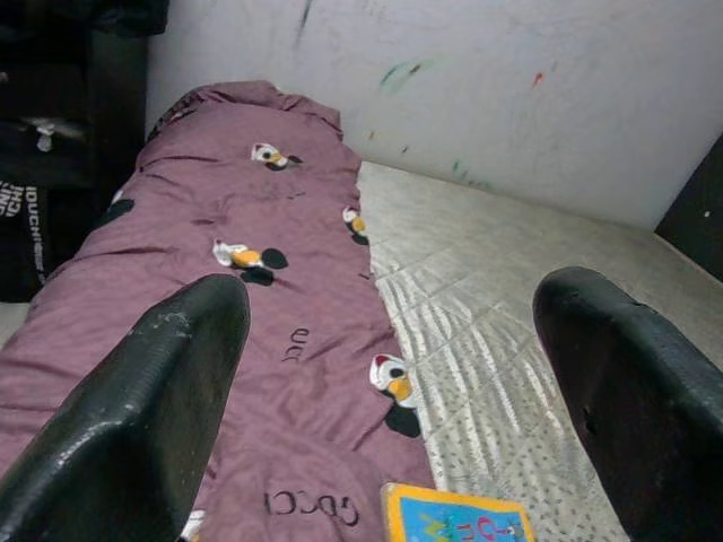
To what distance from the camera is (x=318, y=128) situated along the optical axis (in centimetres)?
128.3

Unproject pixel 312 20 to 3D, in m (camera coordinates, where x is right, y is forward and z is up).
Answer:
(-0.146, 1.264, 0.685)

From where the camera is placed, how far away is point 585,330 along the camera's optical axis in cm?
8.1

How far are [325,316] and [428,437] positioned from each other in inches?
9.10

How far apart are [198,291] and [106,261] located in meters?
0.702

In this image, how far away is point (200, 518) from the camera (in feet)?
1.245

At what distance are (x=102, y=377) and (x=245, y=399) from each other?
0.502m

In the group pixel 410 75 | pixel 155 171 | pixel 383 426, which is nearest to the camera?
pixel 383 426

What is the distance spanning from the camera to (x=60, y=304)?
0.595 meters

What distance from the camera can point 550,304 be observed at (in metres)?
0.095

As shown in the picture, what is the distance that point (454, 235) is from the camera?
1174 millimetres

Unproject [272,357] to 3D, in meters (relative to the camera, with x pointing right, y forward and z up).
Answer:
(-0.121, 0.603, -0.114)

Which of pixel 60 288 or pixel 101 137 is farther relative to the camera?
pixel 101 137

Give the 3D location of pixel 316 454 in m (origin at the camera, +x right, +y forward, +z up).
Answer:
(-0.049, 0.468, -0.188)

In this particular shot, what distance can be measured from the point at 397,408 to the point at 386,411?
0.020m

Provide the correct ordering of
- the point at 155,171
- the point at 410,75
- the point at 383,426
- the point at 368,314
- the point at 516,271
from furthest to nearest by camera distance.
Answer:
the point at 410,75 > the point at 516,271 > the point at 155,171 > the point at 368,314 > the point at 383,426

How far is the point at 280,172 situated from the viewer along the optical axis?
3.630 ft

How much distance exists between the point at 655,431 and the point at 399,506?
1.476ft

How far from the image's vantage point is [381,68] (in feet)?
4.434

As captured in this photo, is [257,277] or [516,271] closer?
[257,277]

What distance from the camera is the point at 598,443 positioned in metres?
0.079

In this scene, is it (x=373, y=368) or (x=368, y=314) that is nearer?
(x=373, y=368)

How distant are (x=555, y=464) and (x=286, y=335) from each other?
404 millimetres
